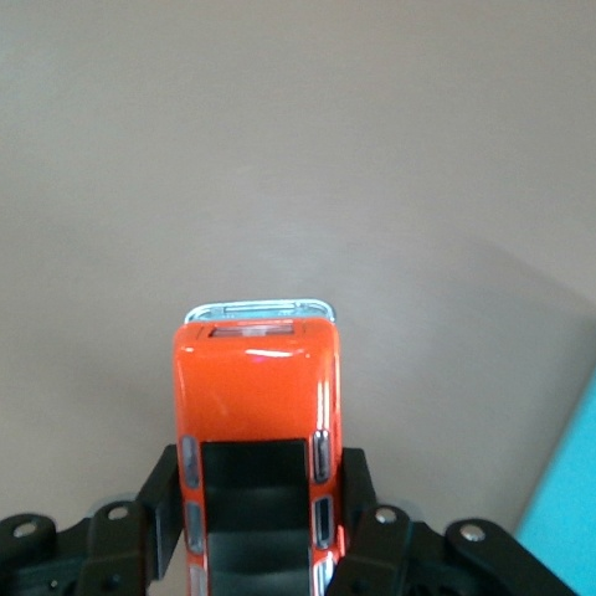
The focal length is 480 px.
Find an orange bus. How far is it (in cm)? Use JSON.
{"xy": [253, 363], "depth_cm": 12.6}
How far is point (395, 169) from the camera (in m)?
0.308
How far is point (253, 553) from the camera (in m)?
0.132
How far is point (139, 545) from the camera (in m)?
0.105
